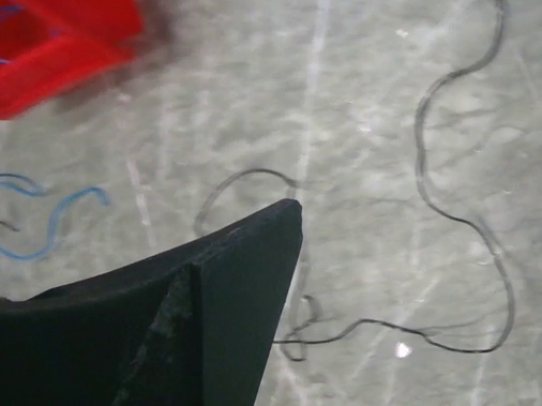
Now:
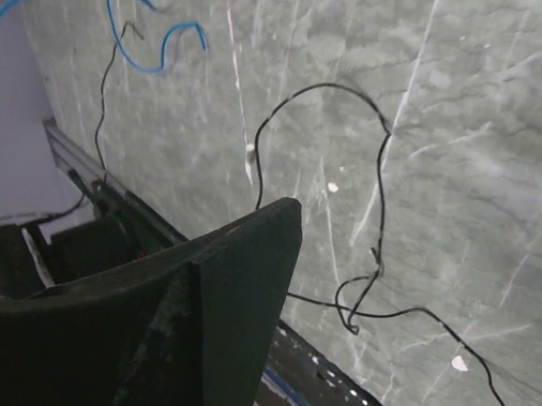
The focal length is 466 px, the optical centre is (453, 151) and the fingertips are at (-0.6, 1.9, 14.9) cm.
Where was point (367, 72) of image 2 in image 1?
[271, 154]
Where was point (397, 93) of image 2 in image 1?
[298, 158]
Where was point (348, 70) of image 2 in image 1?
[254, 159]
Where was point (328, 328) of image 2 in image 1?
out of view
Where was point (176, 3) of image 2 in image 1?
[65, 179]
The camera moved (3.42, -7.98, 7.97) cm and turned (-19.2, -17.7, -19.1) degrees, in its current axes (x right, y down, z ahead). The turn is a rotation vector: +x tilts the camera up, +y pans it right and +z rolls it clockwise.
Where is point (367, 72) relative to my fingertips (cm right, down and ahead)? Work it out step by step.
Same point in image 1: (271, 154)
Lens distortion: small
With the camera's turn undone = (271, 154) rotated by (19.2, 17.7, 19.1) degrees = (450, -39)
Shift in y = -39 - 72 = -111 px
Pixels from centre = -39 - 151 = -190 px
Depth = (focal length × move down - pixels from centre × move ahead) / shift = (466 × (-7.98) - (-190) × 7.97) / (-111) = (-3718.68 - (-1514.3)) / (-111) = -2204.38 / (-111) = 19.9 cm
Right of the camera = (x - centre x) × depth / focal length = (367 - 453) × 19.9 / 466 = -3.7 cm
Down from the camera = (y - centre y) × depth / focal length = (72 - 151) × 19.9 / 466 = -3.4 cm
Offset = (right, down, depth) - fingertips = (-3.7, -3.4, 19.9) - (-0.6, 1.9, 14.9) = (-3.1, -5.3, 5.0) cm
Is that point where the fingertips would close? no
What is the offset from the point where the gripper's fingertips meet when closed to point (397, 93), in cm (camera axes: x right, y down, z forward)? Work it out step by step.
Same point in image 1: (298, 158)
Lens distortion: small
With the camera's turn undone = (298, 158) rotated by (19.2, 17.7, 19.1) degrees = (474, -27)
Shift in y = -27 - 93 = -120 px
Pixels from centre = -27 - 151 = -178 px
Depth = (focal length × move down - pixels from centre × move ahead) / shift = (466 × (-7.98) - (-178) × 7.97) / (-120) = (-3718.68 - (-1418.66)) / (-120) = -2300.02 / (-120) = 19.2 cm
Right of the camera = (x - centre x) × depth / focal length = (397 - 453) × 19.2 / 466 = -2.3 cm
Down from the camera = (y - centre y) × depth / focal length = (93 - 151) × 19.2 / 466 = -2.4 cm
Offset = (right, down, depth) - fingertips = (-2.3, -2.4, 19.2) - (-0.6, 1.9, 14.9) = (-1.7, -4.3, 4.3) cm
Is that point where the fingertips would close? no
